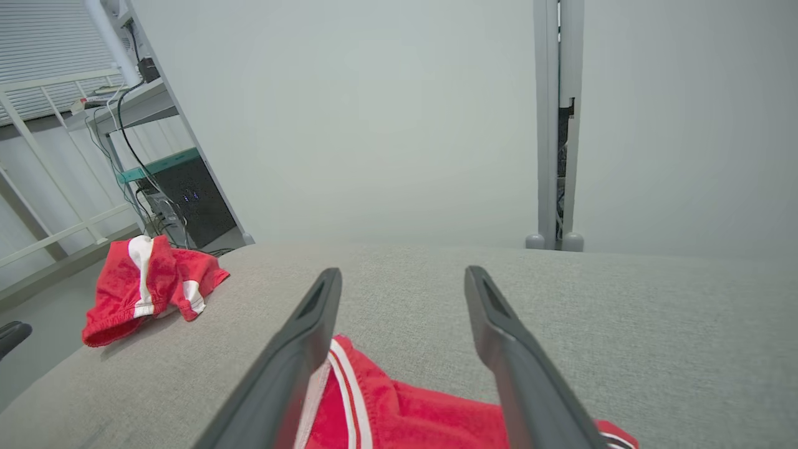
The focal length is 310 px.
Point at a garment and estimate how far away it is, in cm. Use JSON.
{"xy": [159, 279], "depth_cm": 41.4}
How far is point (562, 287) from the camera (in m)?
0.318
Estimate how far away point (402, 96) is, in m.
0.636
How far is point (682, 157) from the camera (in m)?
0.489
